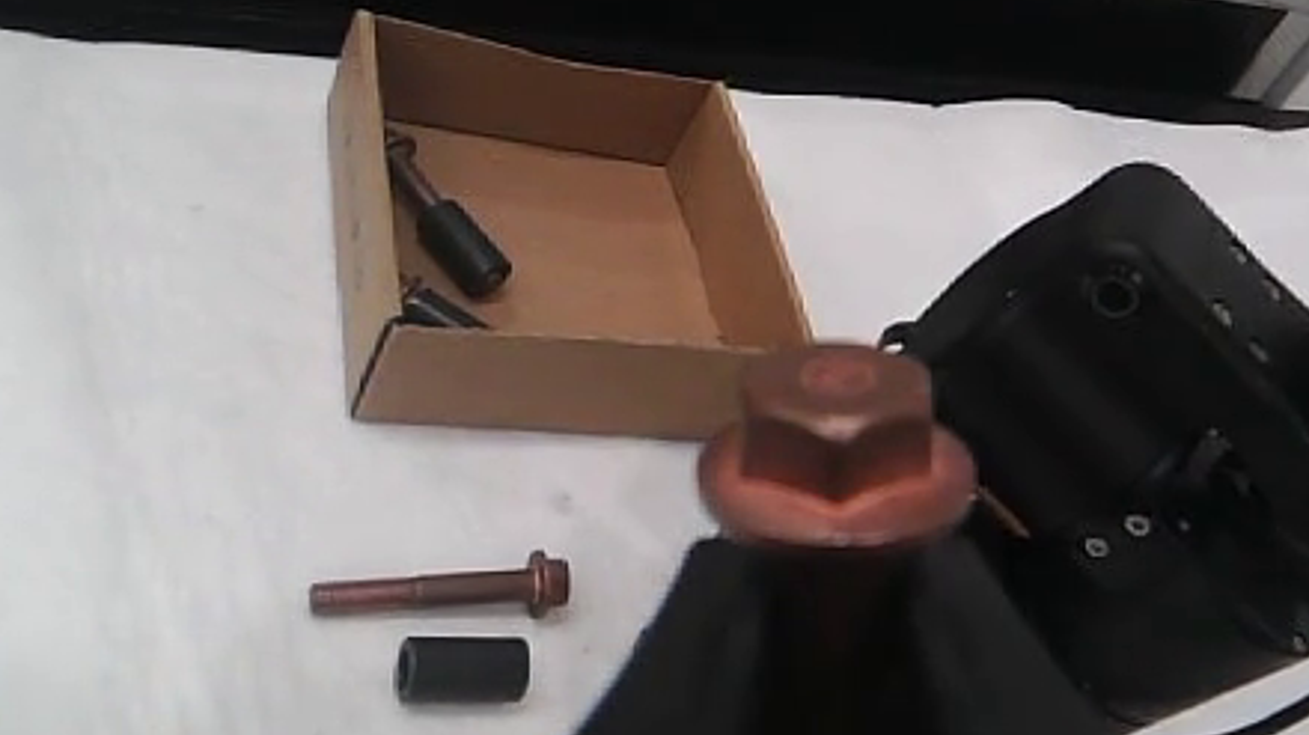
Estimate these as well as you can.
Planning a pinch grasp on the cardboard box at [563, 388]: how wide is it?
Approx. 15.8 cm.

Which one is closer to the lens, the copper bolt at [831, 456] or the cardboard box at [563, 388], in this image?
The copper bolt.

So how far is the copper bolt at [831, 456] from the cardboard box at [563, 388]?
Approx. 38.8 cm.

